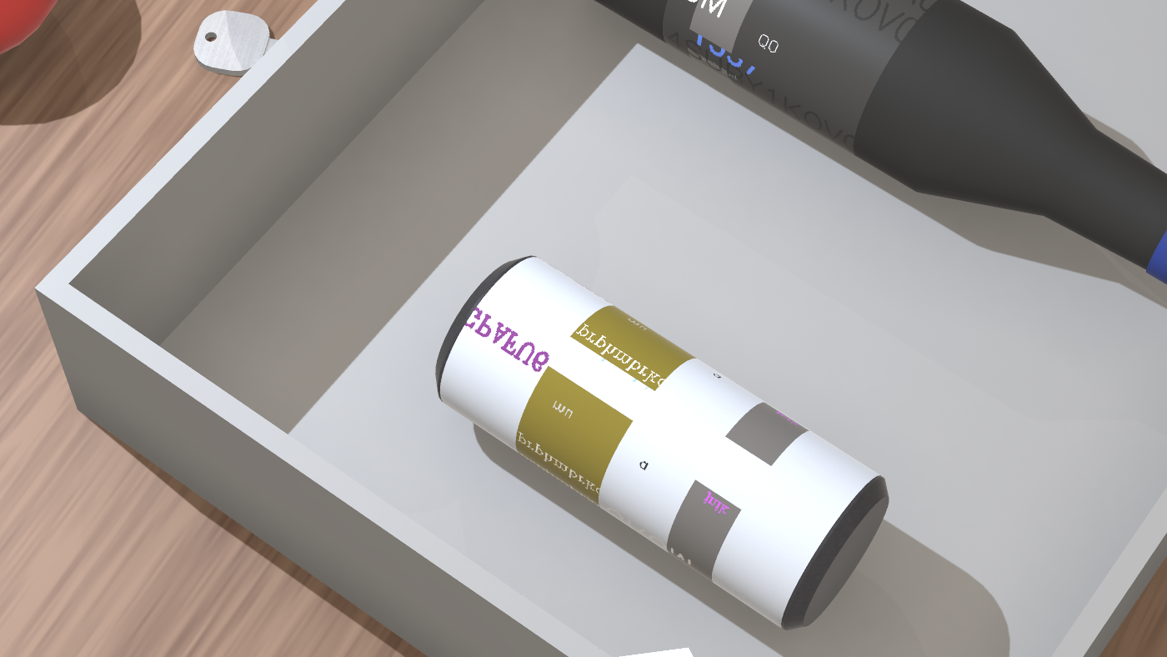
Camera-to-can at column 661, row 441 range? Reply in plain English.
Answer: From the viewpoint of this photo, the can at column 661, row 441 is 70.6 cm away.
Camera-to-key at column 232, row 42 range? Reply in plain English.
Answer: From the viewpoint of this photo, the key at column 232, row 42 is 83.6 cm away.
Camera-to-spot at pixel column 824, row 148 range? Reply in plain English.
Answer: From the viewpoint of this photo, the spot at pixel column 824, row 148 is 81.8 cm away.
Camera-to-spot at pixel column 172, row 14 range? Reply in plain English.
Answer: From the viewpoint of this photo, the spot at pixel column 172, row 14 is 84.5 cm away.
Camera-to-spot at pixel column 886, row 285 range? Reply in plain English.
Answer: From the viewpoint of this photo, the spot at pixel column 886, row 285 is 79.2 cm away.
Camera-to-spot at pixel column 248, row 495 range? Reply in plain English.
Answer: From the viewpoint of this photo, the spot at pixel column 248, row 495 is 72.3 cm away.
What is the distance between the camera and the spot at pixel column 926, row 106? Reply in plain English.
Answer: The distance from the camera to the spot at pixel column 926, row 106 comes out to 76.4 cm.
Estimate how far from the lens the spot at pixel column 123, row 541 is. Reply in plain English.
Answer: The estimated depth of the spot at pixel column 123, row 541 from the camera is 74.7 cm.
